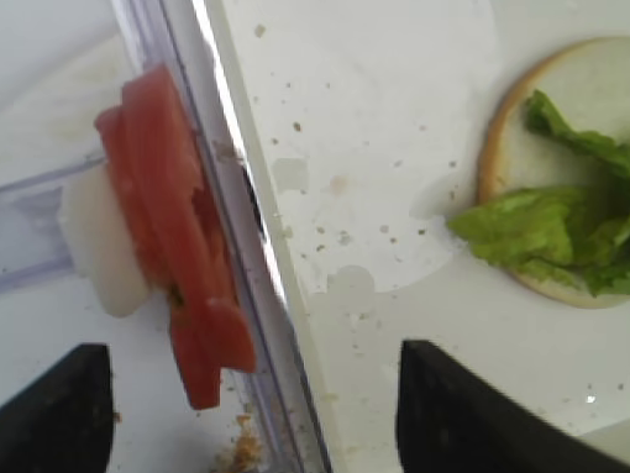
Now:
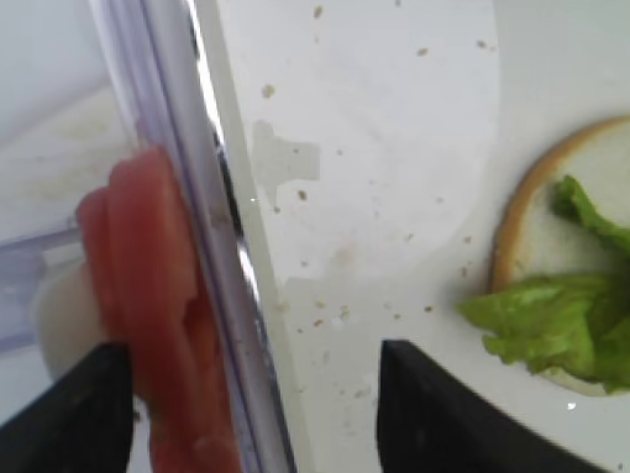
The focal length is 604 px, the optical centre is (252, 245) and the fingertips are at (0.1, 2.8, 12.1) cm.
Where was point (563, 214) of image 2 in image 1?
[537, 129]
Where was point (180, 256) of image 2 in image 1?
[187, 147]
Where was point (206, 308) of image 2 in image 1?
[215, 218]
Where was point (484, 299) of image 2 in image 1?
[470, 211]
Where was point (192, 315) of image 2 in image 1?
[200, 202]
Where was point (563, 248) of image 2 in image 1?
[542, 164]
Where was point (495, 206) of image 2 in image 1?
[477, 131]
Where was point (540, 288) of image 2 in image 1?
[520, 196]
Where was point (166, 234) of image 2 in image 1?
[173, 126]
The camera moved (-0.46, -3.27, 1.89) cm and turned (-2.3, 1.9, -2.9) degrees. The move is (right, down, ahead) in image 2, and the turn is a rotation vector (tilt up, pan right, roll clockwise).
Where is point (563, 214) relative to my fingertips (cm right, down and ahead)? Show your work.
Match in image 1: (537, 129)
Lens distortion: small
Without the rotation = (537, 129) rotated by (2.3, -1.9, 2.9) degrees = (521, 120)
Disparity in y = 120 - 214 = -94 px
Pixels from centre = 120 - 245 = -125 px
Depth = (focal length * move down - pixels from centre * move ahead) / disparity = (604 * (-3.27) - (-125) * 1.89) / (-94) = (-1975.08 - (-236.25)) / (-94) = -1738.83 / (-94) = 18.5 cm
Right of the camera = (x - centre x) * depth / focal length = (563 - 252) * 18.5 / 604 = 9.5 cm
Down from the camera = (y - centre y) * depth / focal length = (214 - 245) * 18.5 / 604 = -0.9 cm
Offset = (right, down, depth) - fingertips = (9.5, -0.9, 18.5) - (0.1, 2.8, 12.1) = (9.4, -3.7, 6.4) cm
Would closing now pinch that exact spot? no
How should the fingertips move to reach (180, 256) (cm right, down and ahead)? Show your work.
Match in image 1: (187, 147)
Lens distortion: small
Without the rotation = (187, 147) rotated by (2.3, -1.9, 2.9) degrees = (172, 118)
Disparity in y = 118 - 256 = -138 px
Pixels from centre = 118 - 245 = -127 px
Depth = (focal length * move down - pixels from centre * move ahead) / disparity = (604 * (-3.27) - (-127) * 1.89) / (-138) = (-1975.08 - (-240.03)) / (-138) = -1735.05 / (-138) = 12.6 cm
Right of the camera = (x - centre x) * depth / focal length = (180 - 252) * 12.6 / 604 = -1.5 cm
Down from the camera = (y - centre y) * depth / focal length = (256 - 245) * 12.6 / 604 = 0.2 cm
Offset = (right, down, depth) - fingertips = (-1.5, 0.2, 12.6) - (0.1, 2.8, 12.1) = (-1.6, -2.6, 0.5) cm
Would closing now pinch that exact spot? no
